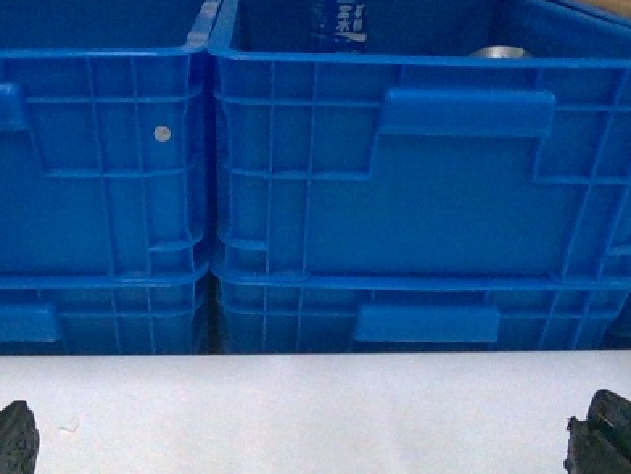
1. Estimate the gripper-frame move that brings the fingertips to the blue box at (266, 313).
right: 0.2 centimeters; down: 19.6 centimeters; forward: 32.7 centimeters
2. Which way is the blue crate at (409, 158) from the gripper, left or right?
right
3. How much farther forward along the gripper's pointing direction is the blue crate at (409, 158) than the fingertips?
32.6 centimeters
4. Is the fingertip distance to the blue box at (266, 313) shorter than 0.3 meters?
no
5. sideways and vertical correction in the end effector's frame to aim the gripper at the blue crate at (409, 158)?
right: 9.4 centimeters; down: 7.6 centimeters
